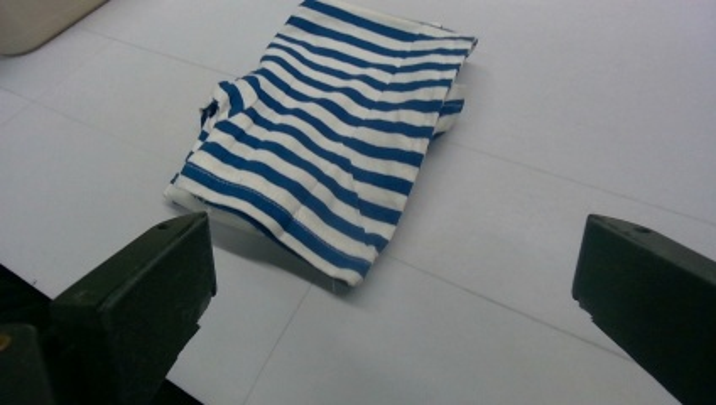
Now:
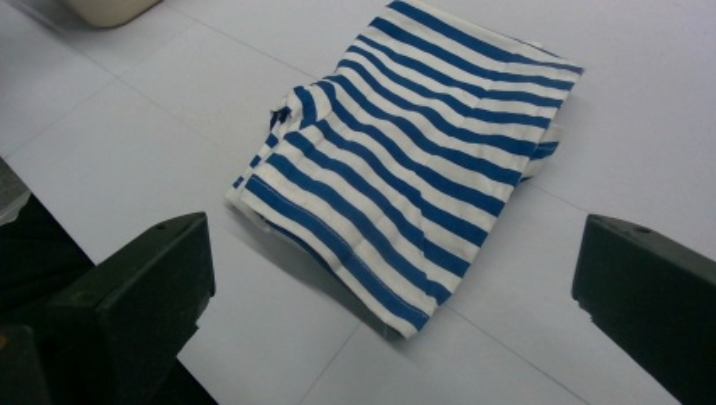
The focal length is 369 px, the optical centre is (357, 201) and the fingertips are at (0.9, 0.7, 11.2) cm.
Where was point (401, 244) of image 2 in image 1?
[337, 206]
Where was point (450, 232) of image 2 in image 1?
[380, 188]
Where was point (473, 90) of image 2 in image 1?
[386, 68]
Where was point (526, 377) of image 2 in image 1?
[464, 301]
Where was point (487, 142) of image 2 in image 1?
[402, 107]
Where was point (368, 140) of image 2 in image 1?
[296, 121]
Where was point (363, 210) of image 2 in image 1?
[298, 180]
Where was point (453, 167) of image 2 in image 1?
[376, 134]
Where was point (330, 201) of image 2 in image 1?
[265, 176]
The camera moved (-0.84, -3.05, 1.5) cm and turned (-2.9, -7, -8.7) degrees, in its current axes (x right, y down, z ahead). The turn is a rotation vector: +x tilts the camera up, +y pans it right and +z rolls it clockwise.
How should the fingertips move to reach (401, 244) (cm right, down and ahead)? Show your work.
Same point in image 1: (337, 206)
Lens distortion: small
Without the rotation = (337, 206) rotated by (2.9, 7, 8.7) degrees = (383, 188)
Shift in y = 188 - 244 = -56 px
Pixels from centre = 188 - 201 = -13 px
Depth = (focal length · move down - pixels from centre · move ahead) / shift = (369 · (-3.05) - (-13) · 1.5) / (-56) = (-1125.45 - (-19.5)) / (-56) = -1105.95 / (-56) = 19.7 cm
Right of the camera = (x - centre x) · depth / focal length = (401 - 357) · 19.7 / 369 = 2.3 cm
Down from the camera = (y - centre y) · depth / focal length = (244 - 201) · 19.7 / 369 = 2.3 cm
From the fingertips = (right, down, depth) - fingertips = (2.3, 2.3, 19.7) - (0.9, 0.7, 11.2) = (1.4, 1.6, 8.5) cm
Between the fingers? no
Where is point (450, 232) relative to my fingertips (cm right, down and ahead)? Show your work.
Same point in image 1: (380, 188)
Lens distortion: small
Without the rotation = (380, 188) rotated by (2.9, 7, 8.7) degrees = (429, 176)
Shift in y = 176 - 232 = -56 px
Pixels from centre = 176 - 201 = -25 px
Depth = (focal length · move down - pixels from centre · move ahead) / shift = (369 · (-3.05) - (-25) · 1.5) / (-56) = (-1125.45 - (-37.5)) / (-56) = -1087.95 / (-56) = 19.4 cm
Right of the camera = (x - centre x) · depth / focal length = (450 - 357) · 19.4 / 369 = 4.9 cm
Down from the camera = (y - centre y) · depth / focal length = (232 - 201) · 19.4 / 369 = 1.6 cm
From the fingertips = (right, down, depth) - fingertips = (4.9, 1.6, 19.4) - (0.9, 0.7, 11.2) = (4.0, 0.9, 8.2) cm
Between the fingers? no
